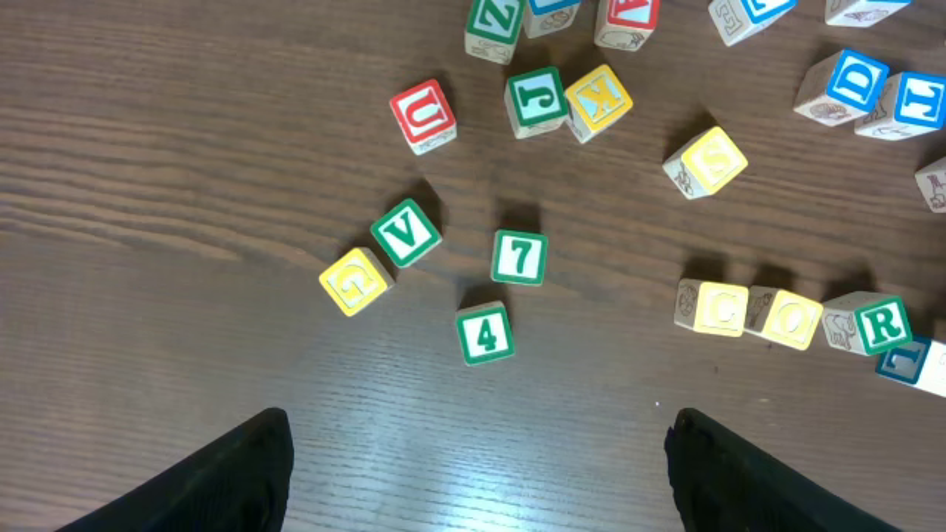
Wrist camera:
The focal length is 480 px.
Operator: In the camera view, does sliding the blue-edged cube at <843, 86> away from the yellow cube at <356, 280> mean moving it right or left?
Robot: Right.
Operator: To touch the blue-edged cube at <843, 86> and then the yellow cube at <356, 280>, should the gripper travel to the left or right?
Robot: Left.
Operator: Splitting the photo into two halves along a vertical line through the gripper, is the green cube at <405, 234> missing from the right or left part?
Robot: Right.
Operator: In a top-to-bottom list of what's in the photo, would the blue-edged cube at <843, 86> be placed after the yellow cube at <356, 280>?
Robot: No.
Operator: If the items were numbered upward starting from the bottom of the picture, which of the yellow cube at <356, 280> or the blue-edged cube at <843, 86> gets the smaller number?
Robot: The yellow cube.
